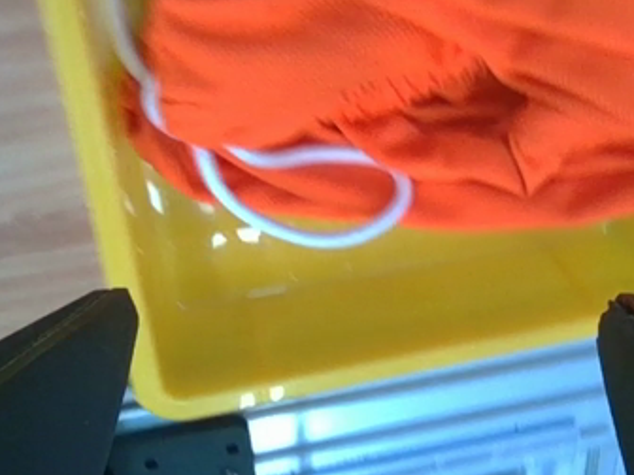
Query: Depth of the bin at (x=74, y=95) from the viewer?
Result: About 26.2 cm.
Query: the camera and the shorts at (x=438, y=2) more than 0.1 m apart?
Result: Yes.
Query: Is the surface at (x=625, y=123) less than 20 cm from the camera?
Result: No.
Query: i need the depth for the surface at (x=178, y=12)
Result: The depth is 25.4 cm.
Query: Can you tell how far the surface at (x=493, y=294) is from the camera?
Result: Approximately 37.3 cm.
